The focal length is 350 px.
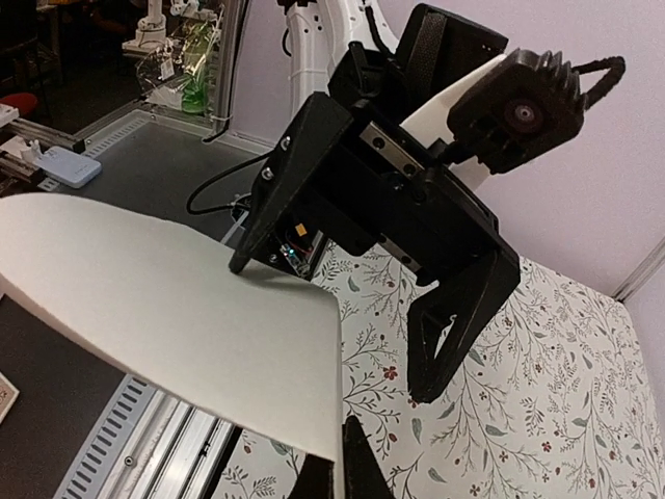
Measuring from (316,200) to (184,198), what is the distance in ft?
1.40

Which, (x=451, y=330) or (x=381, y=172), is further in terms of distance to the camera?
(x=381, y=172)

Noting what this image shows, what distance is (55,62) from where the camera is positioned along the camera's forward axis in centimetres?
212.8

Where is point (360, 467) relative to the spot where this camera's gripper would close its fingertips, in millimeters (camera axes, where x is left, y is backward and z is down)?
(-4, 28, -5)

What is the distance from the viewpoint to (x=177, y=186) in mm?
550

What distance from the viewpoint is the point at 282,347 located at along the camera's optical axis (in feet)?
0.31

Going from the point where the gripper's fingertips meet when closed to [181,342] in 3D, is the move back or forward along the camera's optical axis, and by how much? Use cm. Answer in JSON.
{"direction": "back", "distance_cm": 2.0}

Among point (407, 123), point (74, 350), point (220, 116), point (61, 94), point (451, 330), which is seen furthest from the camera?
point (61, 94)

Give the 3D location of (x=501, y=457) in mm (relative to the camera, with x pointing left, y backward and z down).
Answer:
(-204, -346, 257)

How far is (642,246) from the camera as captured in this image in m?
0.60

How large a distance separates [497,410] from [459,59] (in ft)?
1.35

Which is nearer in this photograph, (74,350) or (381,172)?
(381,172)

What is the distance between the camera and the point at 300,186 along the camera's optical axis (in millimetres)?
125

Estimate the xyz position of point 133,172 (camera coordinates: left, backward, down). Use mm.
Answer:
(354, -549, -132)

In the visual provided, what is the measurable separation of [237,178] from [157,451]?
457 millimetres

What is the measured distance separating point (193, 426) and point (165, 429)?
0.03 metres

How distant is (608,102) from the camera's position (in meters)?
0.46

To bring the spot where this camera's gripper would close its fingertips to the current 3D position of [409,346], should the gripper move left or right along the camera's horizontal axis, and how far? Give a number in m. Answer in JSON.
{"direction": "right", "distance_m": 0.036}

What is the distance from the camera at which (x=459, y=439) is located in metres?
0.36

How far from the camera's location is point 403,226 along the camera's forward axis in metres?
0.18

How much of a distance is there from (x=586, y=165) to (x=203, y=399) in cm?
73.0

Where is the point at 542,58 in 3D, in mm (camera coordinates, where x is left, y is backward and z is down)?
(-70, -93, -63)

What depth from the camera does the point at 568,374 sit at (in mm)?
459

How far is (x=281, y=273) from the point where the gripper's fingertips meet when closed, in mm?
66

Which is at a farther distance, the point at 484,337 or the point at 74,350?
the point at 484,337

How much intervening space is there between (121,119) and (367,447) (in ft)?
2.74

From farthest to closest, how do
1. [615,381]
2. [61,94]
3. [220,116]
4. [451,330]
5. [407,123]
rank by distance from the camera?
1. [61,94]
2. [220,116]
3. [615,381]
4. [407,123]
5. [451,330]
